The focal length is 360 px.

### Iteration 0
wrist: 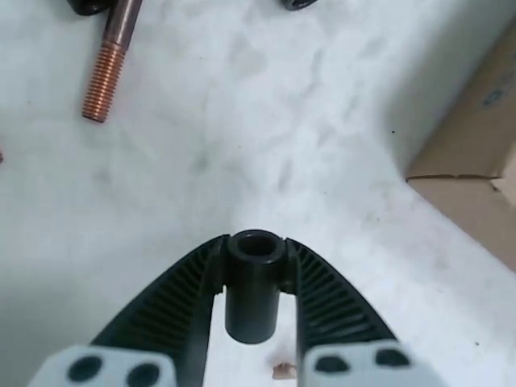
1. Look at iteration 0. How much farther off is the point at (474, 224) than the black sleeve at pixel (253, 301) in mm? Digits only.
34
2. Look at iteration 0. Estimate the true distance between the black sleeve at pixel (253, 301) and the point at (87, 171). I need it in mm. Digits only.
84

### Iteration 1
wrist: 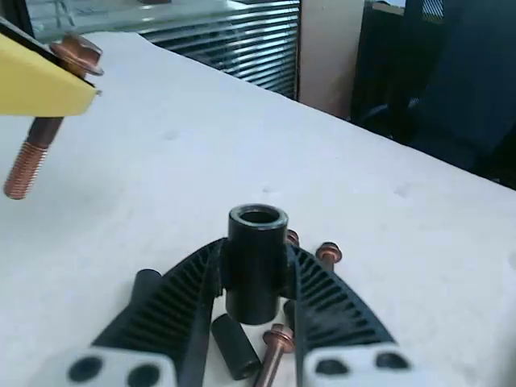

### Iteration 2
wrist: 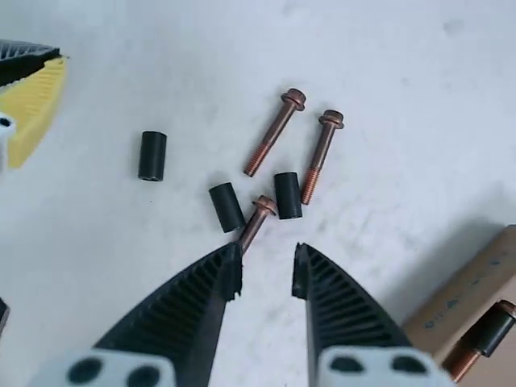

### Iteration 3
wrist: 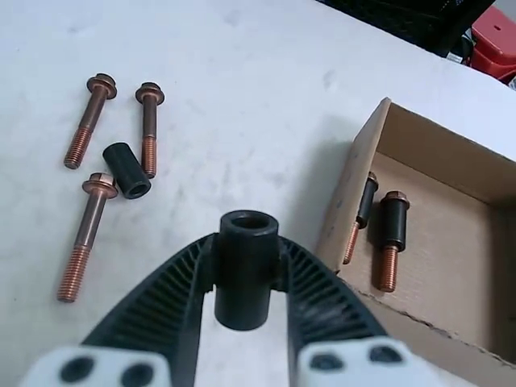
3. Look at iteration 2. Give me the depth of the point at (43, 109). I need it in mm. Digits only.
191
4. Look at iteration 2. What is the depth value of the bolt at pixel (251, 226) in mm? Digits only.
260
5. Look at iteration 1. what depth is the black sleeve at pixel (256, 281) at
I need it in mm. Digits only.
122
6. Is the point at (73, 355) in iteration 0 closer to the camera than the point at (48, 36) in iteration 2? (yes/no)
Yes
